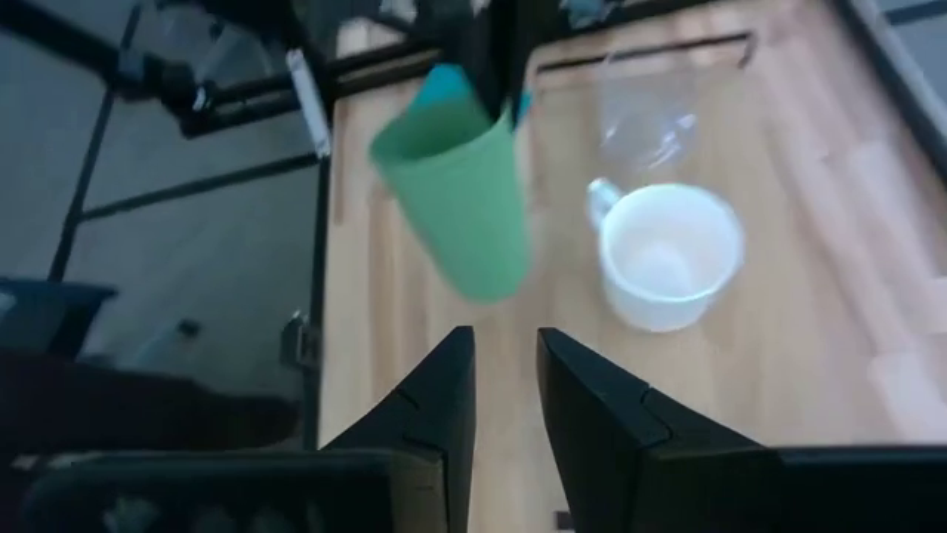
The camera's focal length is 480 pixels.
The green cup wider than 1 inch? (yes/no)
Yes.
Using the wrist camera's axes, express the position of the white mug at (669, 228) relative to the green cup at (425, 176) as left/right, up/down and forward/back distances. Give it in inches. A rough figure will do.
6 inches right, then 1 inch down, then 4 inches forward.
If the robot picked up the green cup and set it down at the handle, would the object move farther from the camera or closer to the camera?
Farther.
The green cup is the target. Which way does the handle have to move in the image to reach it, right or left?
Left.
